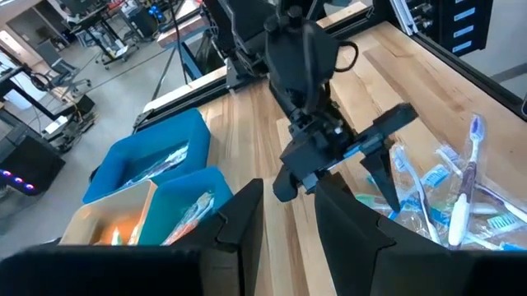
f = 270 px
Input: To center the gripper on the white toothbrush seen at 462,205, go left or right?
Output: right
Input: For alignment with the white toothbrush seen at 462,205, how much vertical motion in the tool frame does the gripper need?
Output: 0.092 metres down
Input: What depth would a depth sensor at the camera report for the white toothbrush seen at 462,205?
Output: about 0.273 metres
Input: The blue bin seen at 179,191 is on the left or the right of the end effector?
Output: left
Input: What's the approach-axis offset to the blue bin seen at 179,191 from the fingertips?
Output: about 0.310 metres
